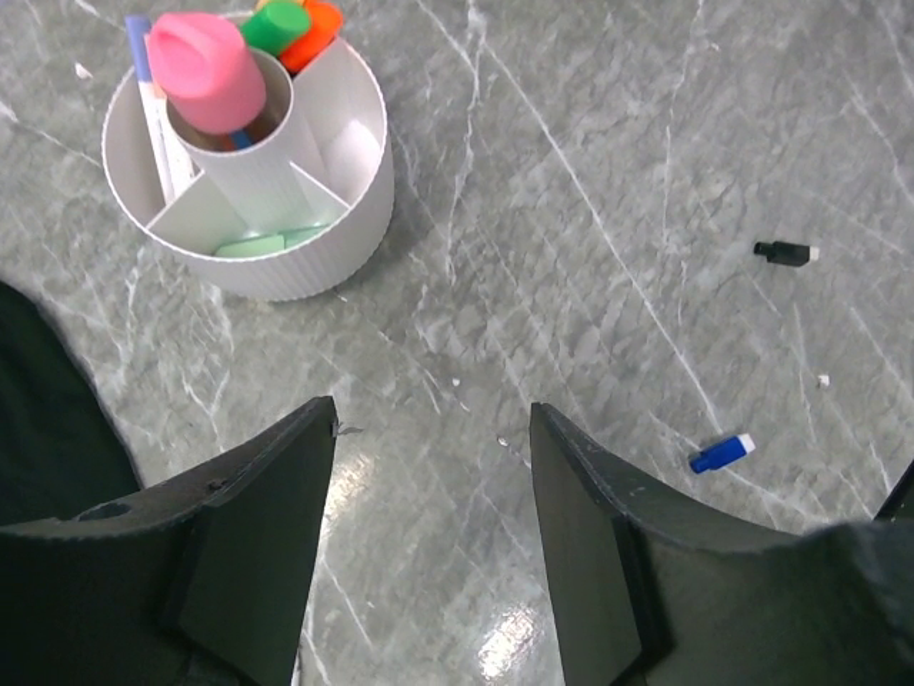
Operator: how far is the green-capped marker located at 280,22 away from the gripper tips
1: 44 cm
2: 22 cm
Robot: 2
